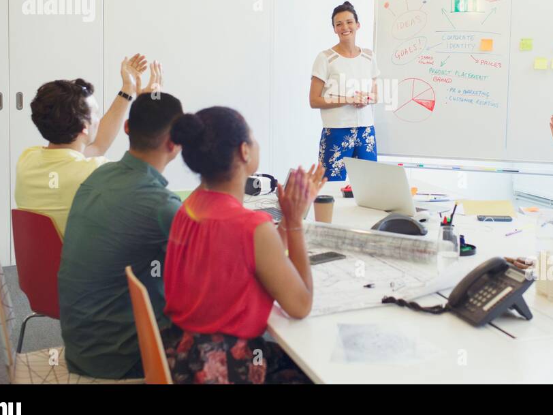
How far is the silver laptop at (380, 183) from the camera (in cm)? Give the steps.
Opposite edges: (343, 160), (415, 215)
Physical span ≈ 37.6 cm
Span in pixels = √((415 − 343)² + (215 − 160)²) = 91 px
Focal length ≈ 710 px
Depth = focal length × physical span / span in pixels = 710 × 37.6 / 91 = 293.4 cm
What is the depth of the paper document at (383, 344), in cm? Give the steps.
Opposite edges: (333, 351), (434, 351)
Physical span ≈ 23.7 cm
Span in pixels = 434 − 333 = 101 px
Depth = focal length × physical span / span in pixels = 710 × 23.7 / 101 = 166.6 cm
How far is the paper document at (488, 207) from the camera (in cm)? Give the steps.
Opposite edges: (461, 207), (514, 208)
Physical span ≈ 23.3 cm
Span in pixels = √((514 − 461)² + (208 − 207)²) = 53 px
Depth = focal length × physical span / span in pixels = 710 × 23.3 / 53 = 312.1 cm
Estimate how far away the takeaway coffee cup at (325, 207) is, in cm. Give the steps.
Opposite edges: (324, 194), (324, 222)
Physical span ≈ 10.9 cm
Span in pixels = 222 − 194 = 28 px
Depth = focal length × physical span / span in pixels = 710 × 10.9 / 28 = 276.4 cm
